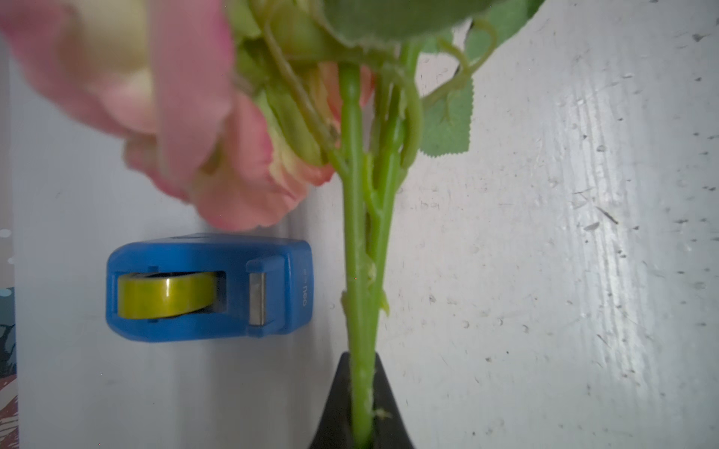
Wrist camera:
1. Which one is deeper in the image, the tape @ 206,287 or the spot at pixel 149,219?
the spot at pixel 149,219
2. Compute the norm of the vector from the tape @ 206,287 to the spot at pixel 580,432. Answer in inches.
8.2in
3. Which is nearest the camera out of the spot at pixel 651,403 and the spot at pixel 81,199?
the spot at pixel 651,403
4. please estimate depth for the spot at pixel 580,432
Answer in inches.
5.0in
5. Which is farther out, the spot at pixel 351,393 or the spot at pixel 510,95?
the spot at pixel 510,95
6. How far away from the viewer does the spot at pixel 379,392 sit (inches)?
2.9in
